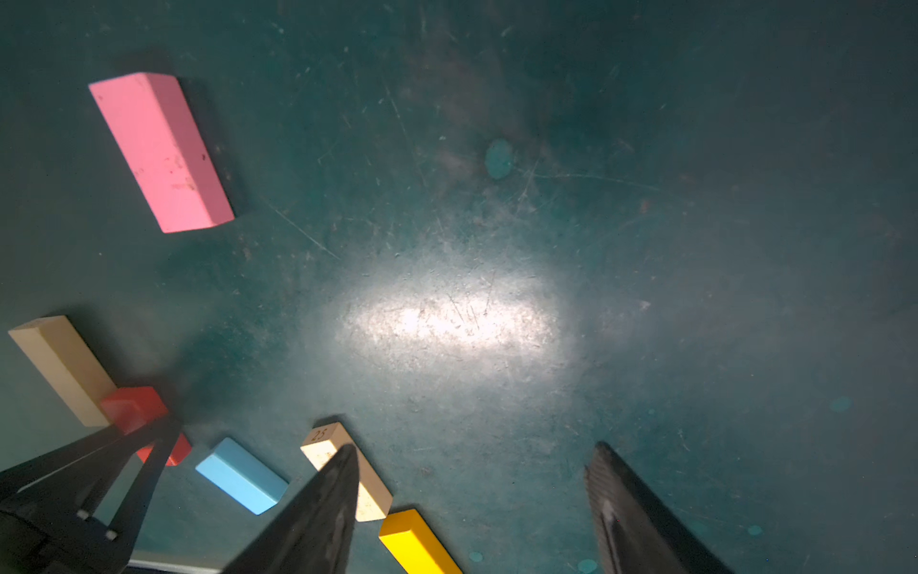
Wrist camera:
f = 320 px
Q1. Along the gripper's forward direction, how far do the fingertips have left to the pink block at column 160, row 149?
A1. 3.4 inches more.

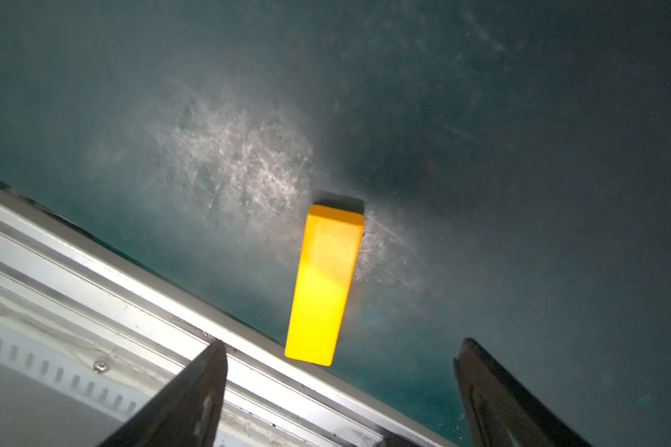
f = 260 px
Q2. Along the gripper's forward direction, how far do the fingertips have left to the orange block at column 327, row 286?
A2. 2.0 inches more.

